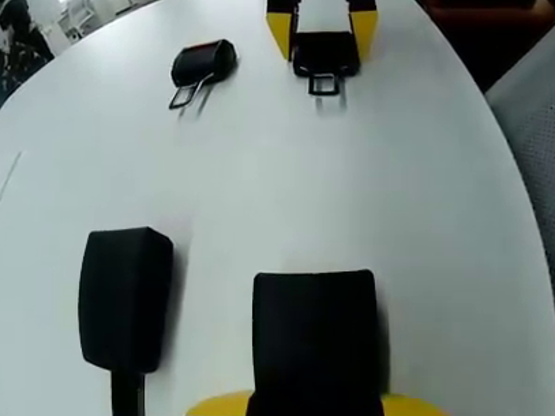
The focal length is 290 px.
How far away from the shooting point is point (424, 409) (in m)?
0.07

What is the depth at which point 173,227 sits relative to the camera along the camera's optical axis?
0.17m

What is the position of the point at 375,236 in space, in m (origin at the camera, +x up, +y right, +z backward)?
(-0.014, 0.051, -0.144)

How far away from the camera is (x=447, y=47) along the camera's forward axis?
0.23 meters

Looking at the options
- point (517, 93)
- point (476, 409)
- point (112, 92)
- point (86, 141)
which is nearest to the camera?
point (476, 409)

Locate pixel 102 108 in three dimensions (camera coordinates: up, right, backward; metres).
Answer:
(0.117, -0.194, -0.266)

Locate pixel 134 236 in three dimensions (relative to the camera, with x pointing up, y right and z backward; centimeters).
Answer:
(-1.2, -7.3, -13.4)

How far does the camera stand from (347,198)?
15.7 cm

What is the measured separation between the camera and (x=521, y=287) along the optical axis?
0.373ft

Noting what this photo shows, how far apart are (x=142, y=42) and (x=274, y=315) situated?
426 mm

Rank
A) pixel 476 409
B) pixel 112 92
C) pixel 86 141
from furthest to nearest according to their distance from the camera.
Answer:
pixel 112 92
pixel 86 141
pixel 476 409

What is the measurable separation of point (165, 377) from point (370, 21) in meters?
0.28

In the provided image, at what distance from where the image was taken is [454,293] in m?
0.12

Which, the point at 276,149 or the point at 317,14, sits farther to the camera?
the point at 317,14

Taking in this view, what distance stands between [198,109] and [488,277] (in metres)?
0.23

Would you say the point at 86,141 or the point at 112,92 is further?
the point at 112,92

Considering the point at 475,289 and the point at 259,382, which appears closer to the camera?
the point at 259,382

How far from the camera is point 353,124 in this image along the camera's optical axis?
18.4 centimetres

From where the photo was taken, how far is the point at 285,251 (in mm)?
148

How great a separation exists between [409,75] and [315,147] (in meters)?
0.12

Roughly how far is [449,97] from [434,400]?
211 mm

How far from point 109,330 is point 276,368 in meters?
0.09

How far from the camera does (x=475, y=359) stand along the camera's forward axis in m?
0.10
